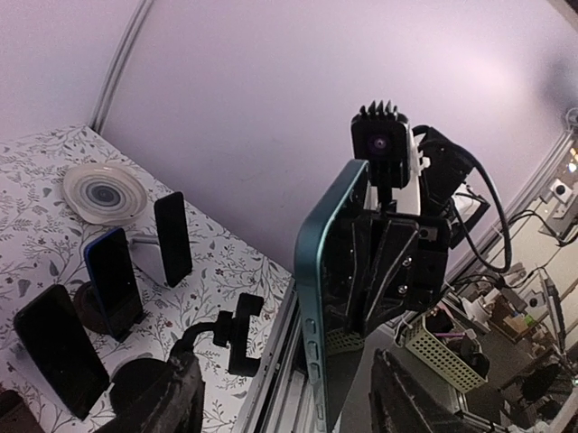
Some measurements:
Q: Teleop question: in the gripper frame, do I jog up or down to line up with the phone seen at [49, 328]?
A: In the gripper's frame, the vertical direction toward the phone seen at [49, 328] is down.
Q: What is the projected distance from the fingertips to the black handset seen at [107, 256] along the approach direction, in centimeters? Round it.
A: Looking down the gripper's axis, the fingertips are behind the black handset seen at [107, 256] by 21 cm.
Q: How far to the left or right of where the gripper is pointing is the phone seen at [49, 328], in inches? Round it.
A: The lateral offset of the phone seen at [49, 328] from the gripper fingertips is 9 in left.
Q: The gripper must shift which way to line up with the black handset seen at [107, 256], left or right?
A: With respect to the fingers, the black handset seen at [107, 256] is located on the left.
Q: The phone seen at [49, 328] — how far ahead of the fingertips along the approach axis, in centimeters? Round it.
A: The forward distance from the fingertips along the tool axis to the phone seen at [49, 328] is 8 cm.
